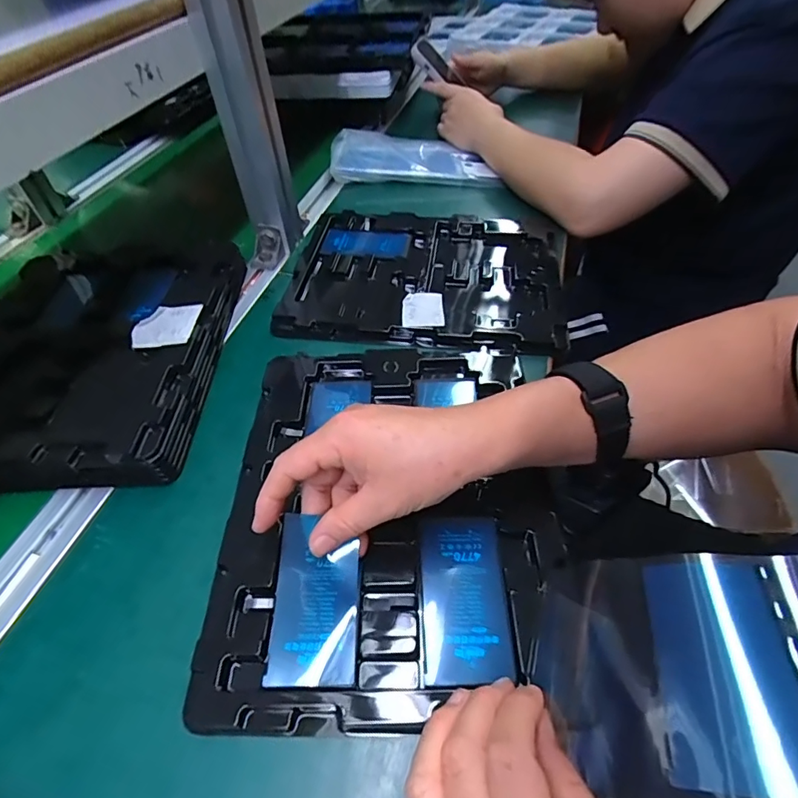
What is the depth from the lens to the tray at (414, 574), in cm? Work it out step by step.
Edge pixels: (371, 350), (371, 735)
Actual span across the line of sight ≈ 26.8 cm
Span in the image = 735 − 350 = 385 px
Focal length ≈ 470 px
Distance from the camera = focal length × actual span ÷ span in the image = 470 × 26.8 ÷ 385 = 32.7 cm
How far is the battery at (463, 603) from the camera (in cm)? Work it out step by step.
Edge pixels: (463, 518), (471, 687)
Actual span across the line of sight ≈ 10.2 cm
Span in the image = √((471 − 463)² + (687 − 518)²) = 169 px
Distance from the camera = focal length × actual span ÷ span in the image = 470 × 10.2 ÷ 169 = 28.4 cm
